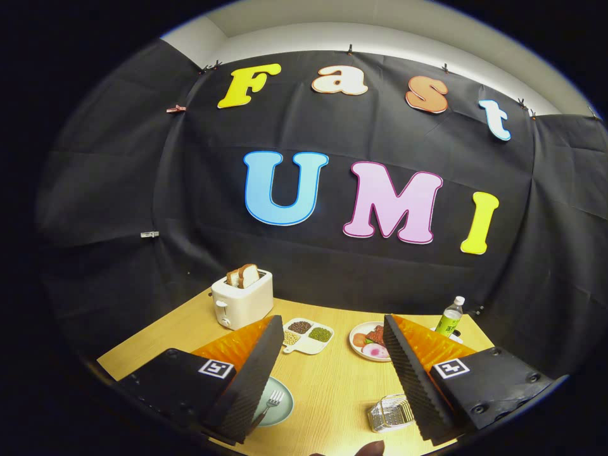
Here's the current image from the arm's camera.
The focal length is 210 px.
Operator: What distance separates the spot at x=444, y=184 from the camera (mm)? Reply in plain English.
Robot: The z-distance from the camera to the spot at x=444, y=184 is 646 mm.
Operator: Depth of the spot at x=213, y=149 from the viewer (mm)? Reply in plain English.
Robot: The z-distance from the camera to the spot at x=213, y=149 is 792 mm.
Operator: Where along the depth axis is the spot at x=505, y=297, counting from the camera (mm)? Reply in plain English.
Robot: The spot at x=505, y=297 sits 602 mm from the camera.
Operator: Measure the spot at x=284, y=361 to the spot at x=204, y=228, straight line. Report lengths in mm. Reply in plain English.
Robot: The straight-line distance between the spot at x=284, y=361 and the spot at x=204, y=228 is 705 mm.
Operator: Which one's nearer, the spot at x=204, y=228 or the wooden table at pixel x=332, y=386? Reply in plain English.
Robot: Between the spot at x=204, y=228 and the wooden table at pixel x=332, y=386, the one that comes first in depth is the wooden table at pixel x=332, y=386.
